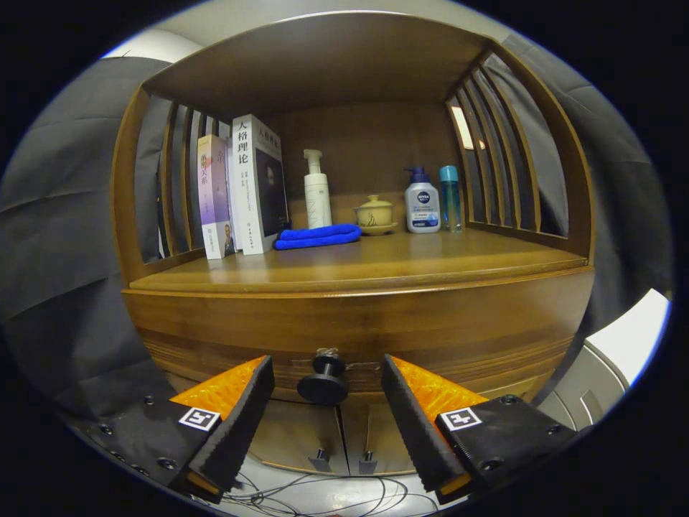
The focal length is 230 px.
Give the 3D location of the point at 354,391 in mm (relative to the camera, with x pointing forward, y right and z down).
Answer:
(178, 10, 136)

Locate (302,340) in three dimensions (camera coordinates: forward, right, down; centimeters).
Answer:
(17.5, -3.3, 7.5)

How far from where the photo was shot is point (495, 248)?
0.24 m

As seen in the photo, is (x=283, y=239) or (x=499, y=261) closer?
(x=499, y=261)

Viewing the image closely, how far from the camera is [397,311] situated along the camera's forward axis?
166 millimetres

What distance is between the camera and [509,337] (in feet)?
0.52

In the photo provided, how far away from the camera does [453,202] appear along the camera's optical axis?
15.61 inches

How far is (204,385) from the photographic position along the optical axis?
0.09m

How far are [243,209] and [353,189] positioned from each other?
25.6 cm

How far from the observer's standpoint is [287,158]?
49.1cm

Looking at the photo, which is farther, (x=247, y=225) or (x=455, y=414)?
(x=247, y=225)

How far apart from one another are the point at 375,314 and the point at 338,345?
4.1 cm

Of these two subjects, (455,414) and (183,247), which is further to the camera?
(183,247)

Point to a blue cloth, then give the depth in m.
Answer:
(318,235), 0.364 m

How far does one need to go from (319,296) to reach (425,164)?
44.8cm

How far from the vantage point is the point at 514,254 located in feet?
0.66

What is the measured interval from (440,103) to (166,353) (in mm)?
749

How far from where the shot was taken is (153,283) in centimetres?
20.2
